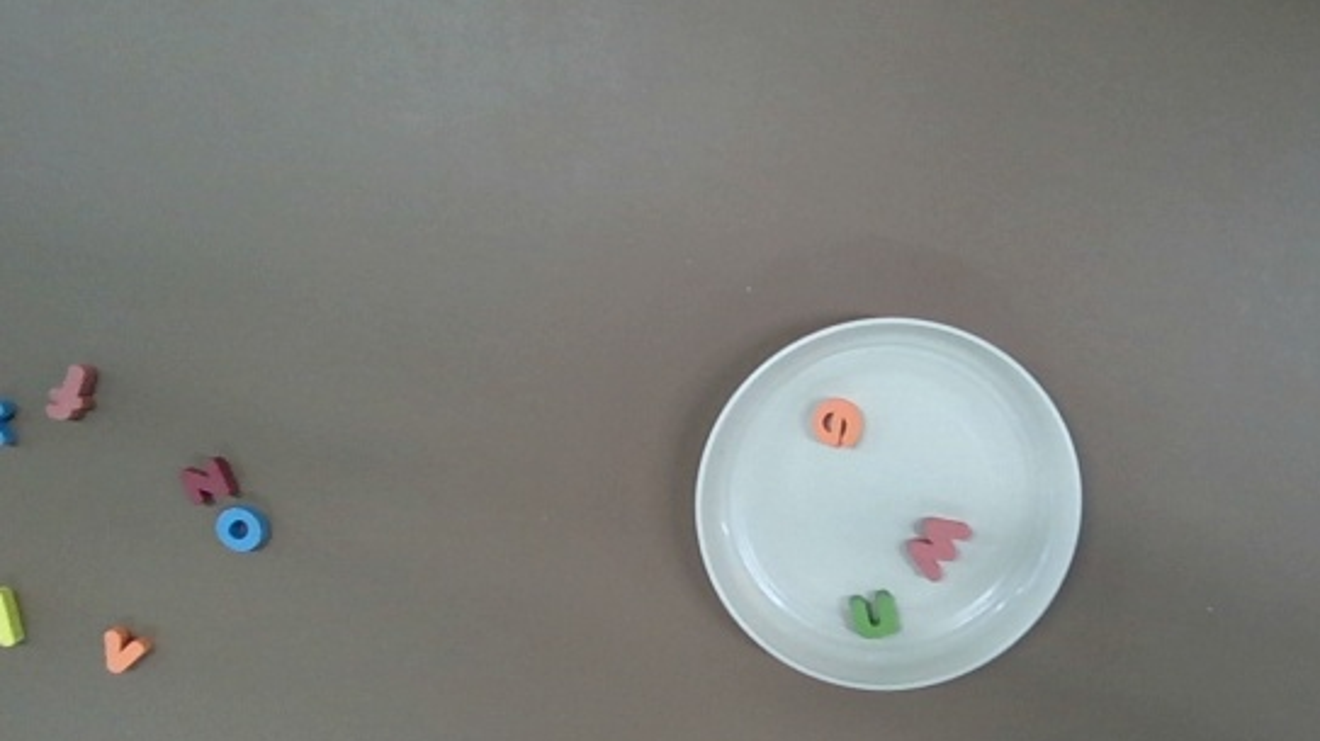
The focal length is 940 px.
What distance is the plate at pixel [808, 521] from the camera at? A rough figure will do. approximately 51 centimetres
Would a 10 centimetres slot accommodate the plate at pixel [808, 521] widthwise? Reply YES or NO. NO
